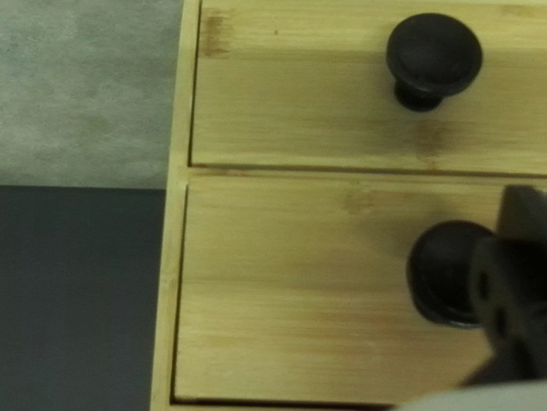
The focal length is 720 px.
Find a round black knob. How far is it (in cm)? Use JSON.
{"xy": [433, 46], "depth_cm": 22.9}
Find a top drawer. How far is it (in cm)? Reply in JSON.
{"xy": [294, 99], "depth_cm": 24.4}
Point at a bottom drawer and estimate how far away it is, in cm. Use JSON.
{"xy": [302, 330], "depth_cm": 21.5}
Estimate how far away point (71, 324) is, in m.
0.461
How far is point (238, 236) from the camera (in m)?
0.225
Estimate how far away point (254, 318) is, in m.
0.216
